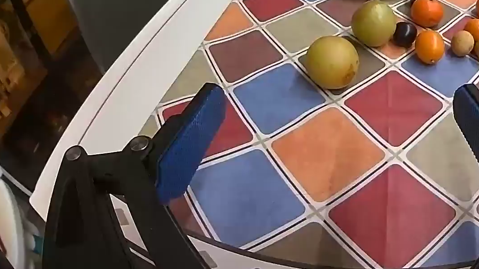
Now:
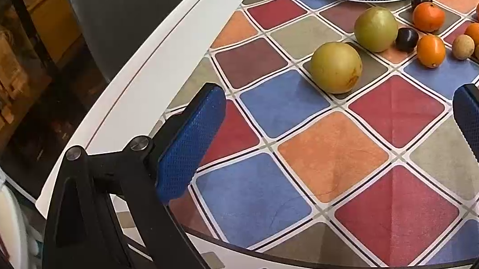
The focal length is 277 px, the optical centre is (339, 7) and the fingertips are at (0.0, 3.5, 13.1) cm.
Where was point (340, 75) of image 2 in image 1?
[336, 71]
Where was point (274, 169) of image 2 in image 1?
[268, 166]
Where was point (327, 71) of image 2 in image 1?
[323, 66]
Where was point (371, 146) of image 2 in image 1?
[367, 144]
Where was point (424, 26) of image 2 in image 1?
[423, 21]
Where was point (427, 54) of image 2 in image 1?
[425, 49]
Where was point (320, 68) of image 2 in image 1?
[316, 63]
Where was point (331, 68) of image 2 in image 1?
[327, 63]
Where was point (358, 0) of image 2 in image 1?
out of view
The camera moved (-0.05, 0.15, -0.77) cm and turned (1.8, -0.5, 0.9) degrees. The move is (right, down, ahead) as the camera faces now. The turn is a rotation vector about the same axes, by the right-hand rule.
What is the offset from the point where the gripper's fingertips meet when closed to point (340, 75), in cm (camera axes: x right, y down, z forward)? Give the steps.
Match in image 1: (336, 71)
Lens distortion: small
Corrected for the turn = (336, 71) rotated by (-1.8, 0.5, -0.9) degrees = (339, 80)
Shift in y = 80 − 75 = 5 px, too small to triangulate
Depth by eye ≈ 23.6 cm
Right of the camera ≈ 0.1 cm
Down from the camera ≈ 6.0 cm
Offset = (right, down, depth) − fingertips = (0.1, 6.0, 23.6) − (0.0, 3.5, 13.1) = (0.1, 2.5, 10.5) cm
If I closed now, would that point be between the fingertips? no
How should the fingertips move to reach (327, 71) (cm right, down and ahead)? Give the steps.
Match in image 1: (323, 66)
Lens distortion: small
Corrected for the turn = (323, 66) rotated by (-1.8, 0.5, -0.9) degrees = (326, 75)
Shift in y = 75 − 71 = 4 px, too small to triangulate
Depth by eye ≈ 23.8 cm
Right of the camera = (x − centre x) × depth / focal length = (327 − 339) × 23.8 / 277 = -1.0 cm
Down from the camera = (y − centre y) × depth / focal length = (71 − 7) × 23.8 / 277 = 5.5 cm
Offset = (right, down, depth) − fingertips = (-1.0, 5.5, 23.8) − (0.0, 3.5, 13.1) = (-1.0, 2.0, 10.7) cm
If I closed now, would that point be between the fingertips? no
